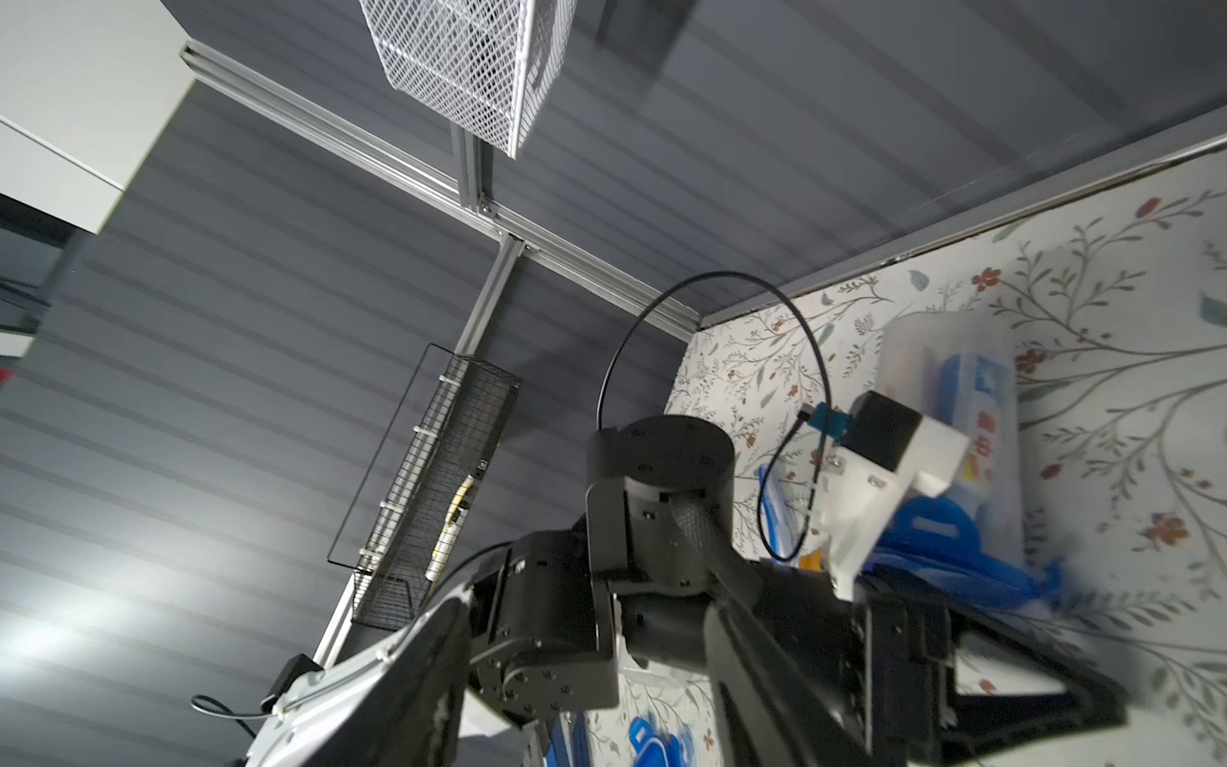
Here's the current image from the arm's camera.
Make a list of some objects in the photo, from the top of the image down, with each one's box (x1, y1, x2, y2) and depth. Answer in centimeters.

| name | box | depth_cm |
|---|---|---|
| white wire basket | [360, 0, 575, 159] | 27.7 |
| black wire basket | [352, 355, 521, 630] | 70.6 |

